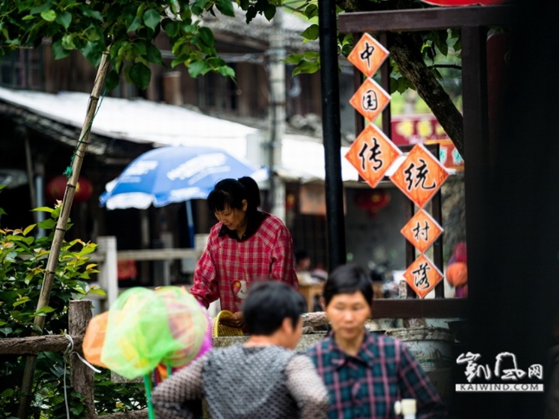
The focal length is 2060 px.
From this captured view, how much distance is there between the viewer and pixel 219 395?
7.84 m

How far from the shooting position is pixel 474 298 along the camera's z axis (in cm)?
833

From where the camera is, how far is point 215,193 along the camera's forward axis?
12063mm

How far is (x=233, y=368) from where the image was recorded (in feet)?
25.6

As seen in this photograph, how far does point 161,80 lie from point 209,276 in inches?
1249

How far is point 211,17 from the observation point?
41376mm

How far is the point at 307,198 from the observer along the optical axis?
1709 inches

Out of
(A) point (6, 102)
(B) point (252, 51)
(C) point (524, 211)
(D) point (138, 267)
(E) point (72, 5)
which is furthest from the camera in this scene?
(B) point (252, 51)

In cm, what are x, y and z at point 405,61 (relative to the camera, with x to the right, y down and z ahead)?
(75, -88, 1228)

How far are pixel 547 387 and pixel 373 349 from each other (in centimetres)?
113

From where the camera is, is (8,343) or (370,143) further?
(8,343)

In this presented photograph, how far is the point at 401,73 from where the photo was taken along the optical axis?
12765 millimetres

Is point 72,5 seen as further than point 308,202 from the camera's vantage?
No

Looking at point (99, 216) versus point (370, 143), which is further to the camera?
point (99, 216)

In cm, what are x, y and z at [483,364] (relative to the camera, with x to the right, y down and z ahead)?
(84, 64, 849)

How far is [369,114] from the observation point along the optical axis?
30.3 feet

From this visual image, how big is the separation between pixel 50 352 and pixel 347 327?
548 centimetres

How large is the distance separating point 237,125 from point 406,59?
32502 mm

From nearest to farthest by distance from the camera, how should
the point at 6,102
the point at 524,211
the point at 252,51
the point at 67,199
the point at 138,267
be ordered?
the point at 524,211 < the point at 67,199 < the point at 6,102 < the point at 138,267 < the point at 252,51

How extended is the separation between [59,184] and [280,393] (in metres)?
26.1

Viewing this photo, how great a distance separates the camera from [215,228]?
12883 millimetres

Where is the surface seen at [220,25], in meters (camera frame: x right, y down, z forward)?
(-1.23, -3.85, 43.16)

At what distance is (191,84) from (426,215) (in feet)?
119
